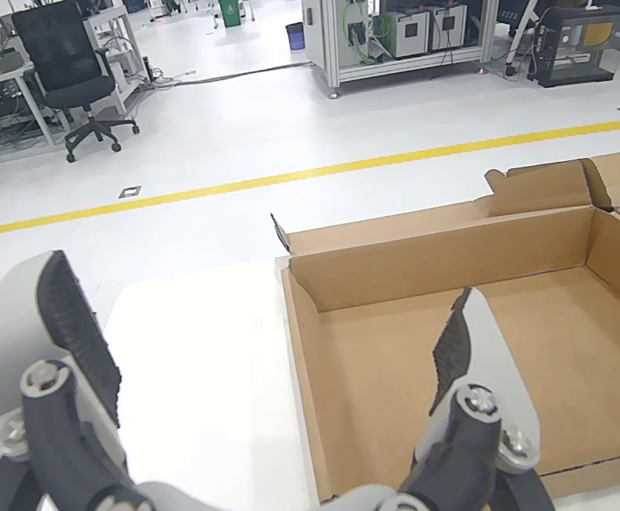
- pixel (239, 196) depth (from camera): 2.092 metres
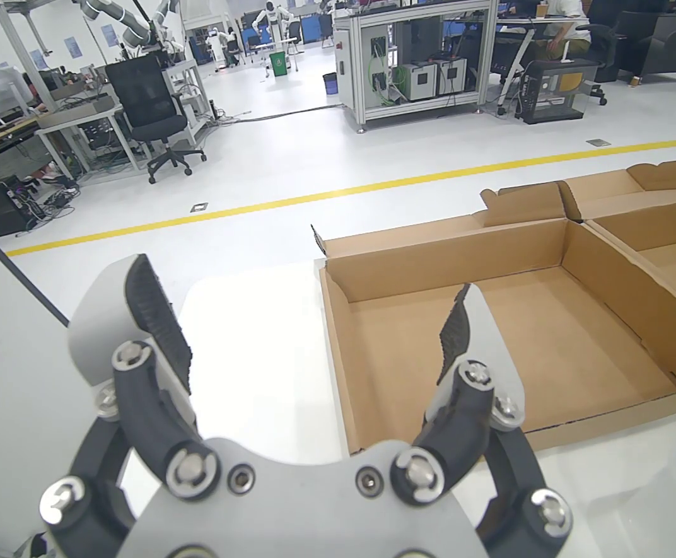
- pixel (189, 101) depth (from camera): 3.423 metres
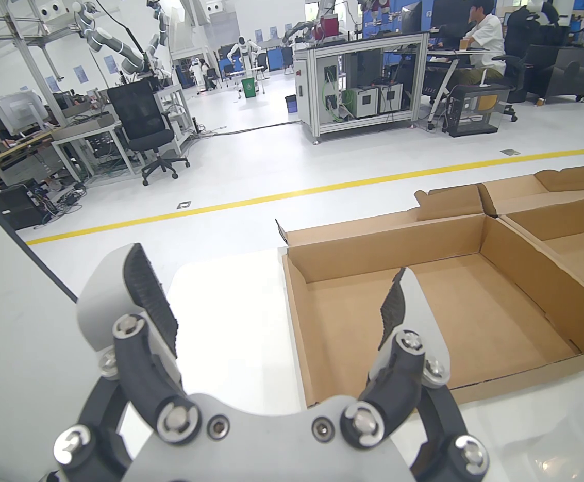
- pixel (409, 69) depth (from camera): 3.073 metres
